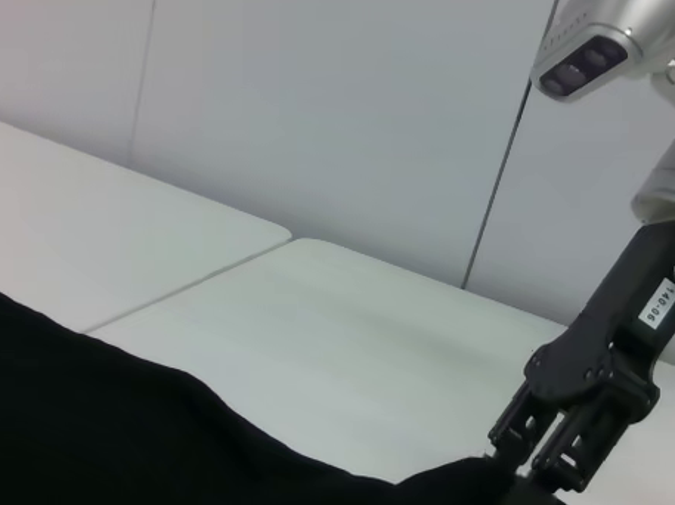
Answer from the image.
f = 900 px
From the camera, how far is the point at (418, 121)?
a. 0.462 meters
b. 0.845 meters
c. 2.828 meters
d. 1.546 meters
b. 0.845 meters
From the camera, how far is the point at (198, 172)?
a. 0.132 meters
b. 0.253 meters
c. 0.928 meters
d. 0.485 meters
c. 0.928 meters
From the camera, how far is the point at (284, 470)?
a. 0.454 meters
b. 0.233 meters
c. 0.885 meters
a. 0.454 meters
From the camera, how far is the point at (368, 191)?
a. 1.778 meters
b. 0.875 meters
b. 0.875 meters
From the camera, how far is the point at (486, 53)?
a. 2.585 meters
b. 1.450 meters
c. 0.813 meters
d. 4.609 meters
c. 0.813 meters
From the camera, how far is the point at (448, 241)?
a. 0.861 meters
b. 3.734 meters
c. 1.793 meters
a. 0.861 meters
